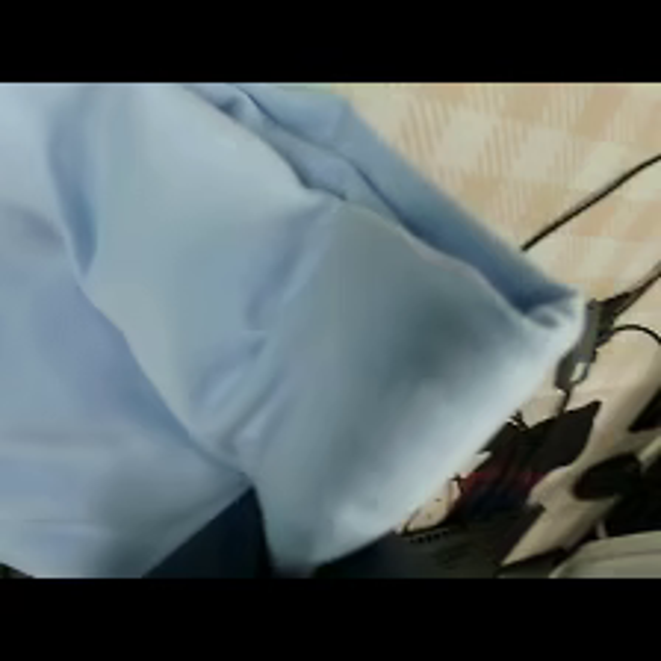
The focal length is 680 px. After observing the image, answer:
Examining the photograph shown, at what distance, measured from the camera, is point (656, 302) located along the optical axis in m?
0.760

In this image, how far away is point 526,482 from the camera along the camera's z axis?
0.865 meters

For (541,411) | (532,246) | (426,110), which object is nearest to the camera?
(426,110)

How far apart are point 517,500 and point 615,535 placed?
42.8 cm

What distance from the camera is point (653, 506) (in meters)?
1.163

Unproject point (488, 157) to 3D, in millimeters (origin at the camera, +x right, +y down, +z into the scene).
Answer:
(140, -146, 472)

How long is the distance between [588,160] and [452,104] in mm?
175

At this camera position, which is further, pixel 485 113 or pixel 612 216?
pixel 612 216

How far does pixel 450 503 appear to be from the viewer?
774 mm

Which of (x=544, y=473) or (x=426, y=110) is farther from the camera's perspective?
(x=544, y=473)

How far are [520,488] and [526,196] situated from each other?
0.465 metres

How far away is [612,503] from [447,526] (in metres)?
0.488

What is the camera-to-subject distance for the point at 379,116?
1.307 feet

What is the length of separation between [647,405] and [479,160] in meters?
0.641

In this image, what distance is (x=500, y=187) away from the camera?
49.7 cm

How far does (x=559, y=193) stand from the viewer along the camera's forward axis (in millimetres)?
542

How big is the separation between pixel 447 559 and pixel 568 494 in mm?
243

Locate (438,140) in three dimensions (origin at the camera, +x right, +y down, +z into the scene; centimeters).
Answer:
(9.8, -14.7, 43.6)

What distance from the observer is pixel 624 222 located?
620 millimetres

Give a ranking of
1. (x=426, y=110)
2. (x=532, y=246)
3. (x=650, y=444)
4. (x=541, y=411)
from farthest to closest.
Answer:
(x=650, y=444), (x=541, y=411), (x=532, y=246), (x=426, y=110)

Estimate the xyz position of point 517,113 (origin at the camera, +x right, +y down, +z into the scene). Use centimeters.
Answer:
(15.8, -17.4, 46.3)

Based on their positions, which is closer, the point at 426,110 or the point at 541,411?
the point at 426,110

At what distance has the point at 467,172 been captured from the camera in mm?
469
